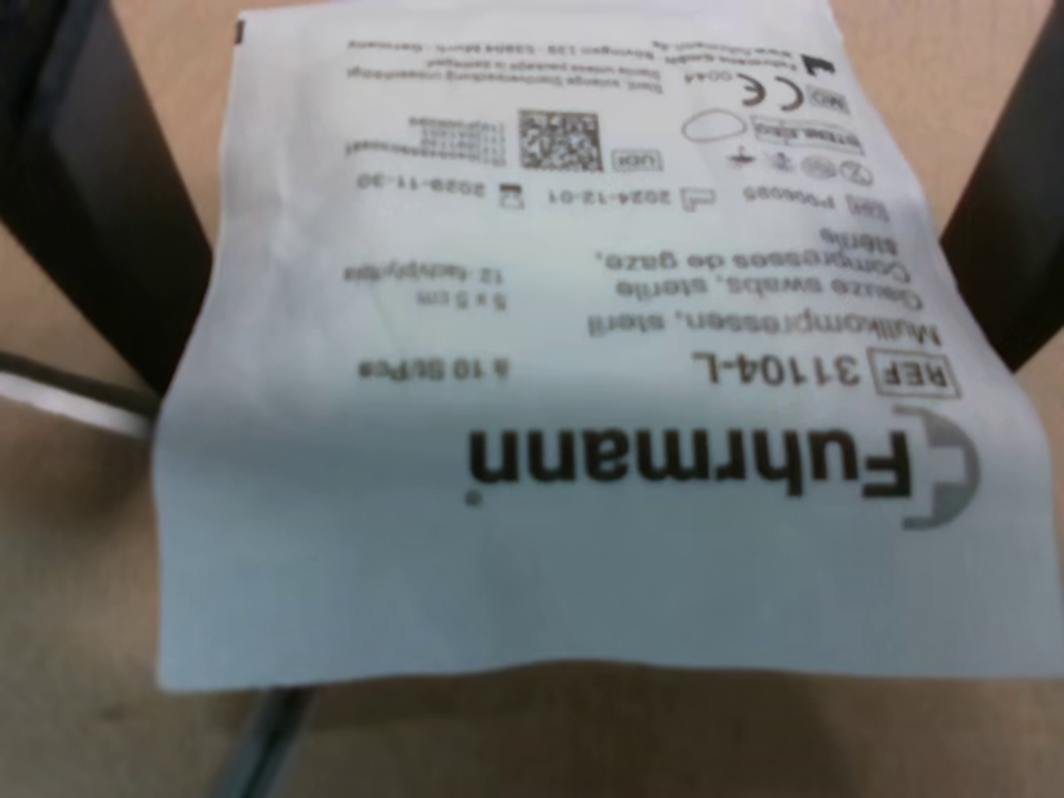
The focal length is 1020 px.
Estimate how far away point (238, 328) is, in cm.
8.7
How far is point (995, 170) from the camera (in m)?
0.101
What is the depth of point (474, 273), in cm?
9.0
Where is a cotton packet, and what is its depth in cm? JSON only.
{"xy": [564, 359], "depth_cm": 8.5}
